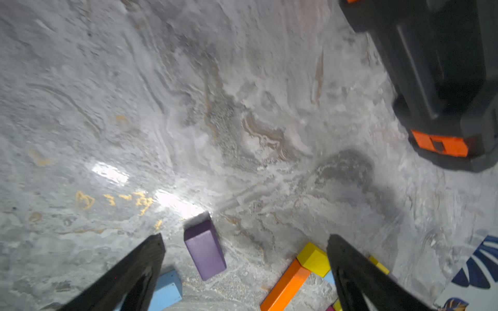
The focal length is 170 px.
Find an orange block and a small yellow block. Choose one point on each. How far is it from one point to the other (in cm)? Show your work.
Orange block: pixel (296, 274), depth ~ 25.0 cm
Small yellow block: pixel (312, 257), depth ~ 24.9 cm
Difference in the image plane ~ 3.2 cm
Depth difference = 25.0 - 24.9 = 0.1 cm
Distance = sqrt(difference in the image plane**2 + depth difference**2) = sqrt(3.2**2 + 0.1**2) = 3.2 cm
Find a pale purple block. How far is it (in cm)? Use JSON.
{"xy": [199, 235], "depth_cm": 17.9}
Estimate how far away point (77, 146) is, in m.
0.138
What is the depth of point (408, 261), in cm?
40.1
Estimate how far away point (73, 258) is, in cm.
16.0
